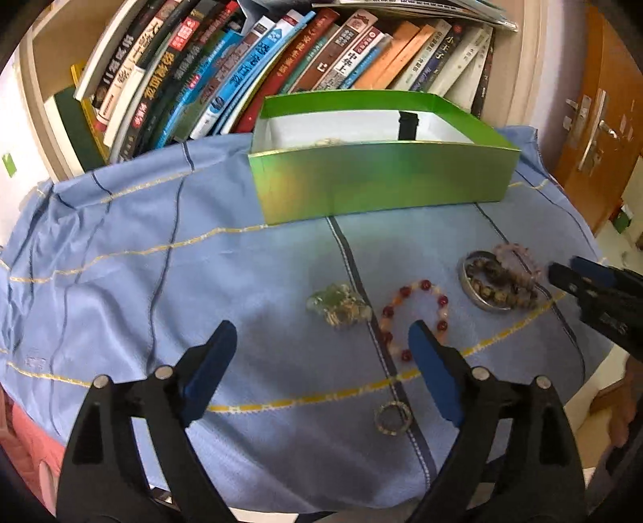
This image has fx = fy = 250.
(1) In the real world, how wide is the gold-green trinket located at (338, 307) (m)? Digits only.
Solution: 0.038
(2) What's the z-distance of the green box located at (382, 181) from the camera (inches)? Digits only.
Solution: 7.9
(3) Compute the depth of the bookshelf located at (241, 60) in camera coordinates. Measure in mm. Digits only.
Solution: 253
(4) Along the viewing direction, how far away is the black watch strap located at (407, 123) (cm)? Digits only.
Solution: 21.3
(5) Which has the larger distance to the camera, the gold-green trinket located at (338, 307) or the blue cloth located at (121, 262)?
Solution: blue cloth
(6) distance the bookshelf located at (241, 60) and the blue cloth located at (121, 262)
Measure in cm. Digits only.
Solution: 30.3
